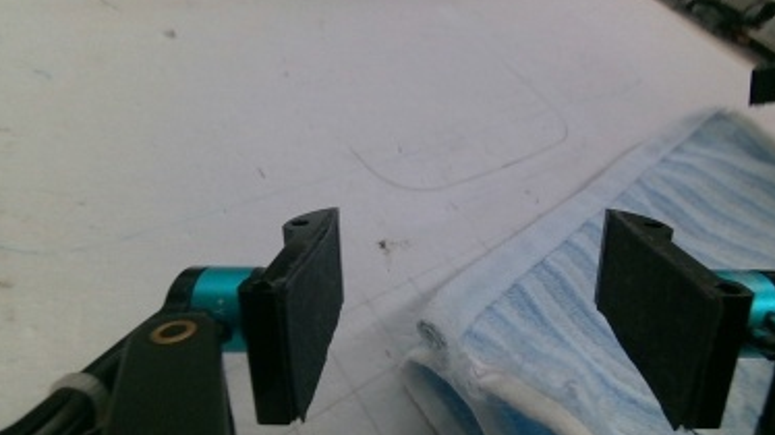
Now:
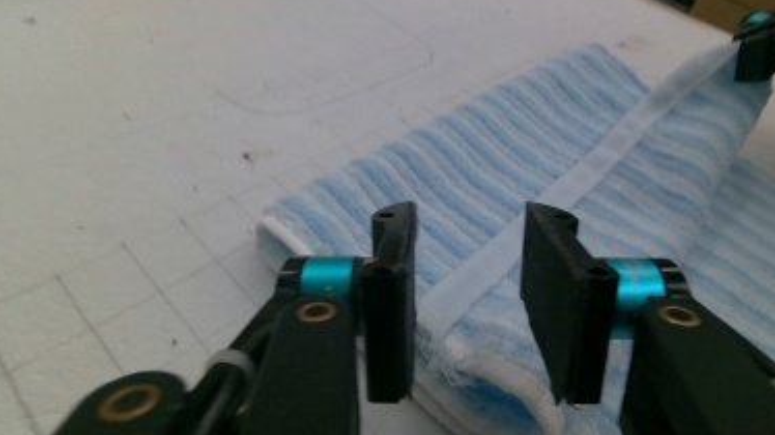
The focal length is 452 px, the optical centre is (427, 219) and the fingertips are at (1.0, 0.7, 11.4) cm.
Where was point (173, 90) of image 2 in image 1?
[307, 142]
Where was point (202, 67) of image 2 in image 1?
[336, 115]
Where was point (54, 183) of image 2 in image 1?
[187, 255]
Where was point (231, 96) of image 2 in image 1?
[365, 159]
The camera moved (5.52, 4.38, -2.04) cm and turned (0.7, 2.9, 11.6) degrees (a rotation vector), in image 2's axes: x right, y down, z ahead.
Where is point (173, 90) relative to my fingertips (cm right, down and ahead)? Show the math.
Match in image 1: (307, 142)
Lens distortion: small
With the camera's turn undone = (307, 142) rotated by (-0.7, -2.9, -11.6) degrees = (270, 175)
Disparity in x = 270 - 173 = 97 px
Pixels from centre = 270 - 427 = -157 px
Depth = (focal length * move right - pixels from centre * move ahead) / disparity = (452 * 5.52 - (-157) * (-2.04)) / 97 = (2495.04 - 320.28) / 97 = 2174.76 / 97 = 22.4 cm
Right of the camera ≈ -12.7 cm
Down from the camera ≈ -6.5 cm
Offset = (right, down, depth) - fingertips = (-12.7, -6.5, 22.4) - (1.0, 0.7, 11.4) = (-13.7, -7.2, 11.0) cm
Between the fingers? no
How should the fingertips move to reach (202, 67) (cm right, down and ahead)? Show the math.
Match in image 1: (336, 115)
Lens distortion: small
With the camera's turn undone = (336, 115) rotated by (-0.7, -2.9, -11.6) degrees = (294, 142)
Disparity in x = 294 - 202 = 92 px
Pixels from centre = 294 - 427 = -133 px
Depth = (focal length * move right - pixels from centre * move ahead) / disparity = (452 * 5.52 - (-133) * (-2.04)) / 92 = (2495.04 - 271.32) / 92 = 2223.72 / 92 = 24.2 cm
Right of the camera ≈ -12.2 cm
Down from the camera ≈ -8.3 cm
Offset = (right, down, depth) - fingertips = (-12.2, -8.3, 24.2) - (1.0, 0.7, 11.4) = (-13.2, -9.0, 12.8) cm
Between the fingers? no
